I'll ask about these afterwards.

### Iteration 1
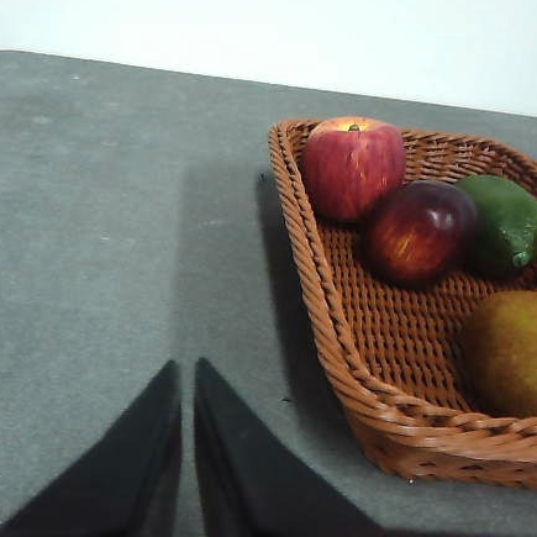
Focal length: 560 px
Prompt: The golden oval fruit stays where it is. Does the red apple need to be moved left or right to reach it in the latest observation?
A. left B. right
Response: B


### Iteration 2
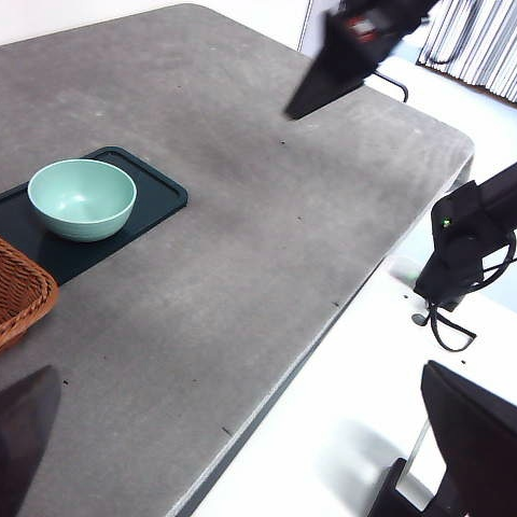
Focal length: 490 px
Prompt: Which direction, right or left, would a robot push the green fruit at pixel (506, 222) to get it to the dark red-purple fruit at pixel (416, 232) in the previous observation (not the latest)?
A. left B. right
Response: A

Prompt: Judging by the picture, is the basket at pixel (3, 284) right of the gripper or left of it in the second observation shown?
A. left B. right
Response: A

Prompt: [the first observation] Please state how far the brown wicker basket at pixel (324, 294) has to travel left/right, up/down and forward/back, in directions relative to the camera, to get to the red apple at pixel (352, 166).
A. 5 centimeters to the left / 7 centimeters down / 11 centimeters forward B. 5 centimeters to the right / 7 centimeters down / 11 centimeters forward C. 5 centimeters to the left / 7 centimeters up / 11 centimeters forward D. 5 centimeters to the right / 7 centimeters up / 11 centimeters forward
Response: D

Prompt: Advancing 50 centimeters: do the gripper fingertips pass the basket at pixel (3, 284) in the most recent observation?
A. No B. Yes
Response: B

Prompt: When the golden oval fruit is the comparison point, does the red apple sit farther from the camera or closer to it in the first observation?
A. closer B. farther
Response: B

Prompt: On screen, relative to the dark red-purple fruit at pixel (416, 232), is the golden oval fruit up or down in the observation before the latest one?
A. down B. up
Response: A

